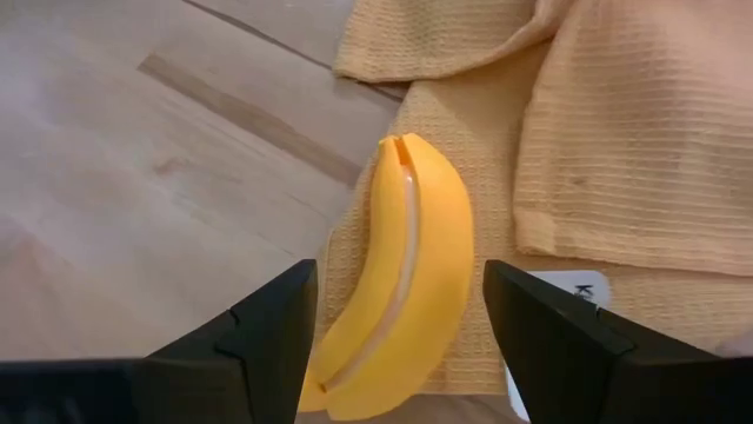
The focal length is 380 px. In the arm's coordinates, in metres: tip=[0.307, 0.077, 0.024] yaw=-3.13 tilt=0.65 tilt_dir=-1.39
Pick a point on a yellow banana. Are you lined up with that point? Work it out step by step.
Yellow banana: pixel (399, 277)
Spot straight below the gripper: (412, 279)
Gap right in the picture ≈ -0.004 m
Gap up in the picture ≈ 0.001 m
Picture right, in the arm's axes = (cos(yaw), sin(yaw)) = (cos(-3.13), sin(-3.13)) = (-1.000, -0.012)
Picture up, in the arm's axes = (-sin(yaw), cos(yaw)) = (0.012, -1.000)
Move = gap right * picture right + gap up * picture up = -0.004 * (-1.000, -0.012) + 0.001 * (0.012, -1.000) = (0.004, -0.001) m
Goal = tip + move = (0.307, 0.077) + (0.004, -0.001) = (0.311, 0.076) m
Distance to move = sqrt(0.004^2 + (-0.001)^2) = 0.004 m
Lined up (within 0.02 m)? 0.004 < 0.02, so yes
